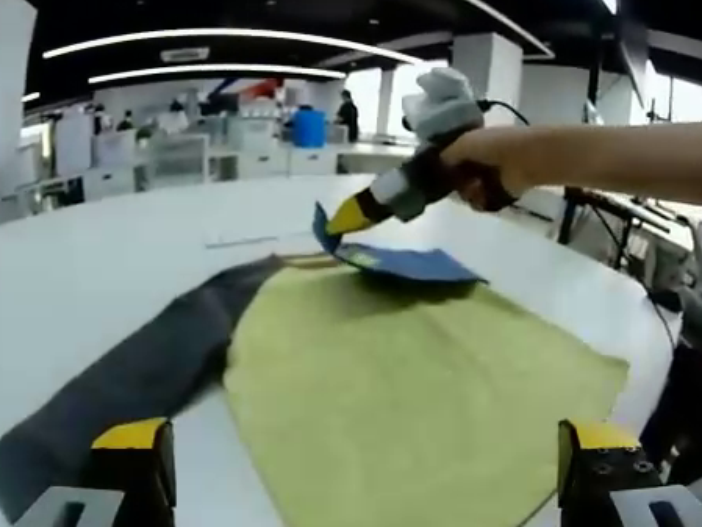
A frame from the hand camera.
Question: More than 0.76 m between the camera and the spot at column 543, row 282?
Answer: Nope

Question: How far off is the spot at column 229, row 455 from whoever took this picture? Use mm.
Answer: 180 mm

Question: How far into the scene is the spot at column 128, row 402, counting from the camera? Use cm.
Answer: 20.0 cm

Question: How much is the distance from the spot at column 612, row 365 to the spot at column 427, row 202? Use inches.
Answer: 11.0 in

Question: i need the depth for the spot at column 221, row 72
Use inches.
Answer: 226.1 in

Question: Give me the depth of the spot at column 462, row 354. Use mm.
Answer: 298 mm

